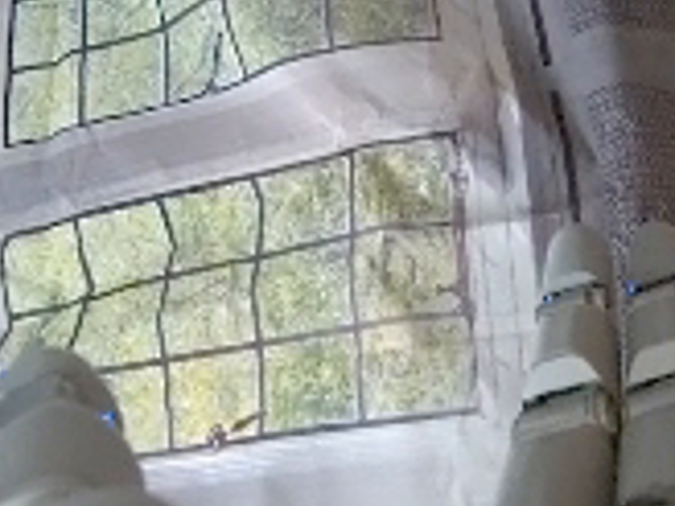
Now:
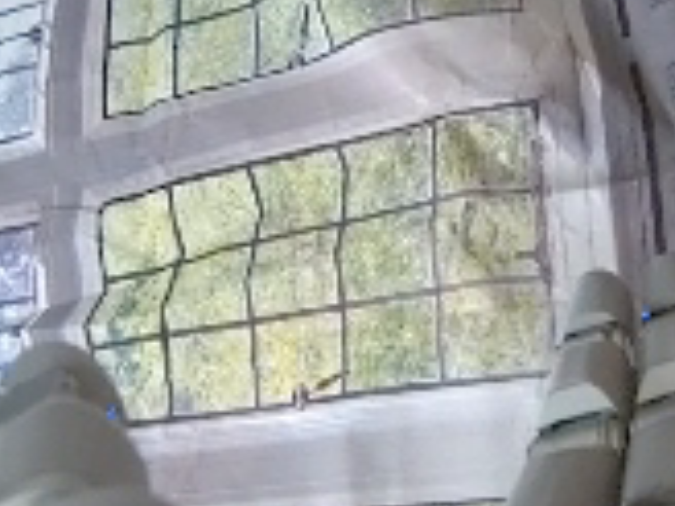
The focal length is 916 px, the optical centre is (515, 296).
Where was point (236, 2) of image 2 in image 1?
[145, 26]
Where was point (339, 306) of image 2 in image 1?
[256, 344]
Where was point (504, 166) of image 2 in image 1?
[423, 199]
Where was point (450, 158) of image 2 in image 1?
[368, 190]
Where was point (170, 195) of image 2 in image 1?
[77, 228]
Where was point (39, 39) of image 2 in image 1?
out of view
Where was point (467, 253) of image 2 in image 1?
[386, 288]
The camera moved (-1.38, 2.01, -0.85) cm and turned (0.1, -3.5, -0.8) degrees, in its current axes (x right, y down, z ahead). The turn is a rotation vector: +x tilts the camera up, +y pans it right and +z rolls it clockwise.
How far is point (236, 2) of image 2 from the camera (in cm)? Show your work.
Same point in image 1: (145, 26)
Lens distortion: small, but non-square pixels can throw off triangulation
Depth by eye ≈ 66.9 cm
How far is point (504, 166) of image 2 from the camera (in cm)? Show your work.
Same point in image 1: (423, 199)
Lens distortion: small, but non-square pixels can throw off triangulation
Depth by eye ≈ 57.1 cm
